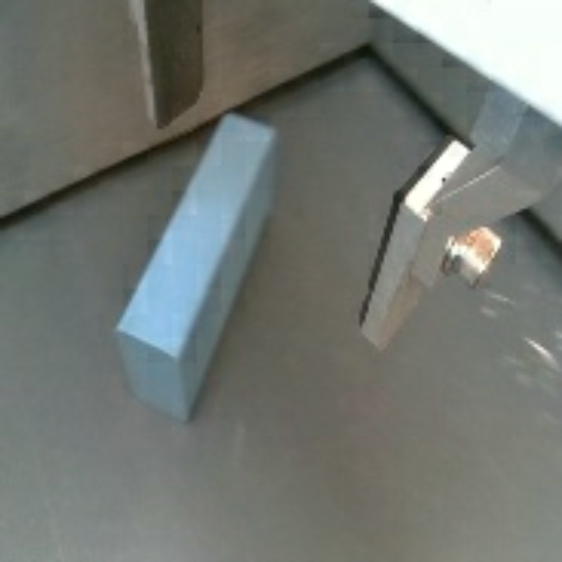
Estimate depth: the surface at [271, 486]. In metres, please. Round it.
Answer: 0.19 m
What is the depth value of the surface at [557, 468]? In metres, please. Round it.
Answer: 0.20 m
how far is it the surface at [271, 486] to the surface at [474, 323]
In metres, please. Round it.
Answer: 0.11 m
What is the depth value of the surface at [354, 53]? In metres, please. Round it.
Answer: 0.33 m
